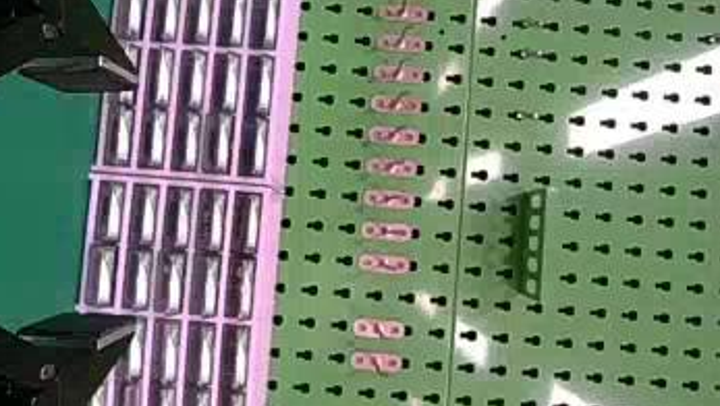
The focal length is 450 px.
Depth comparison of the surface at (277, 386) and the surface at (171, 38): the farther is the surface at (277, 386).
Depth comparison of the surface at (428, 259) and the surface at (123, 139): the farther is the surface at (428, 259).
Depth comparison of the surface at (169, 400) and the surface at (308, 402): the farther is the surface at (308, 402).
The surface at (368, 230) has a depth from the camera of 69 cm.
